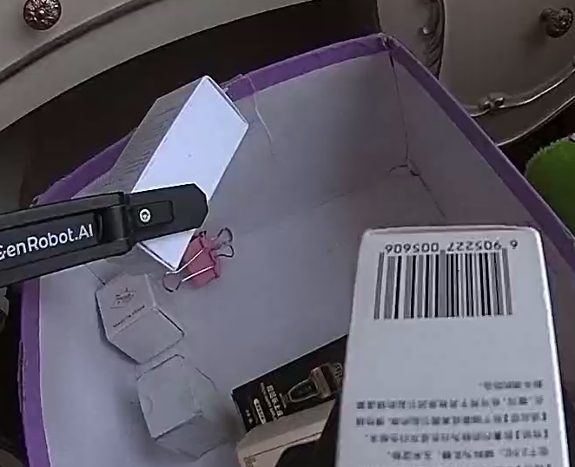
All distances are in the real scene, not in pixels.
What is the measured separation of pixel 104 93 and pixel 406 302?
14.74 inches

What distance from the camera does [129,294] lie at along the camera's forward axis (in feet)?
1.09

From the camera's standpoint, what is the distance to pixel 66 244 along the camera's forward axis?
148mm

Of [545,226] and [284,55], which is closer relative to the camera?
[545,226]

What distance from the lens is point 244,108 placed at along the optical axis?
317 mm

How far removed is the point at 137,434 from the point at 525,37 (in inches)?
16.14

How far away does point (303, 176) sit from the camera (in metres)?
0.36

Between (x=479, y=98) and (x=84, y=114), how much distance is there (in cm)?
33.6

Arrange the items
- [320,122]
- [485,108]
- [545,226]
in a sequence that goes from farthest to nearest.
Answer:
[485,108], [320,122], [545,226]

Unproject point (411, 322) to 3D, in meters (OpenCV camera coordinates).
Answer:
(0.023, 0.017, 0.097)

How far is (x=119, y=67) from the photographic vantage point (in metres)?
0.39

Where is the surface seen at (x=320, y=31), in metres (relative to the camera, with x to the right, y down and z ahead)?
(0.018, -0.150, 0.381)

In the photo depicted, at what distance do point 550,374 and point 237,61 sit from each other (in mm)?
361

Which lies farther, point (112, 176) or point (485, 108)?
point (485, 108)

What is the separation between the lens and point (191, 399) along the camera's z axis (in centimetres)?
27.6

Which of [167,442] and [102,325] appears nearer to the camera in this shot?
[167,442]

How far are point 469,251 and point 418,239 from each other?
0.01 metres

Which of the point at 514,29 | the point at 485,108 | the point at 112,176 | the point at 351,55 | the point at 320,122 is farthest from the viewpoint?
the point at 485,108

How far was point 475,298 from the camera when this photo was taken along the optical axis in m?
0.10

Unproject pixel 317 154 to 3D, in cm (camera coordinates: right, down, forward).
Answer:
(1.9, -5.2, 35.1)

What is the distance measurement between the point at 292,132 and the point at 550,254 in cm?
18.5

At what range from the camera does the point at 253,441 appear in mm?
211

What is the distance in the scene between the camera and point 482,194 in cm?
25.2
